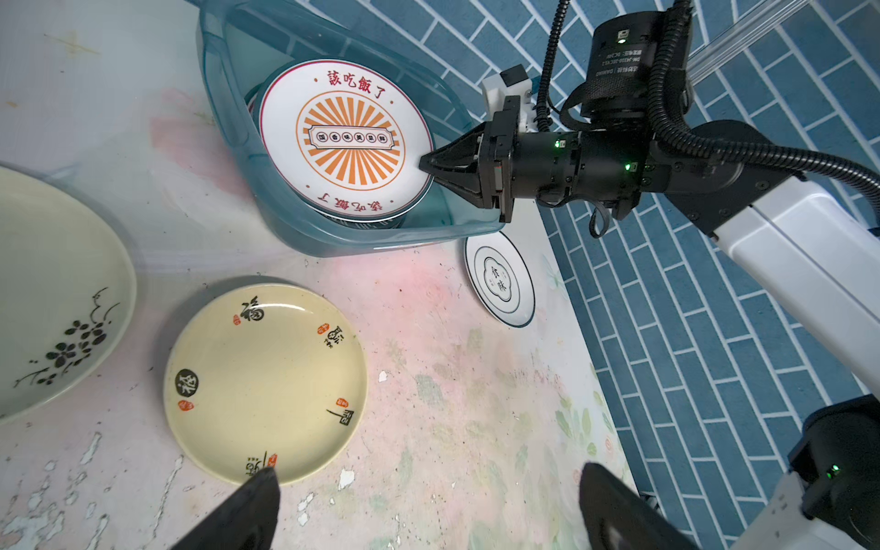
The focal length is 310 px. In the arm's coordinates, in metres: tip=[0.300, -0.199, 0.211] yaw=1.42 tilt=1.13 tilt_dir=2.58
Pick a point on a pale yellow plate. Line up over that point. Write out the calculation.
Pale yellow plate: at (267, 363)
Spot straight below the gripper: (254, 476)
Gap right in the picture ~ -0.011 m (measured parallel to the ground, though from here the point appears right of the landing spot)
Gap up in the picture ~ 0.078 m
Picture right, in the arm's axes = (cos(yaw), sin(yaw)) = (cos(1.42), sin(1.42)) = (0.150, 0.989)
Picture up, in the arm's axes = (-sin(yaw), cos(yaw)) = (-0.989, 0.150)
Move = gap right * picture right + gap up * picture up = -0.011 * (0.150, 0.989) + 0.078 * (-0.989, 0.150) = (-0.079, 0.001) m
New position = tip + move = (0.300, -0.199) + (-0.079, 0.001) = (0.221, -0.198) m
Length of the move = sqrt((-0.079)**2 + 0.001**2) = 0.079 m
Lined up before moving (within 0.02 m)? 0.079 >= 0.02, so no
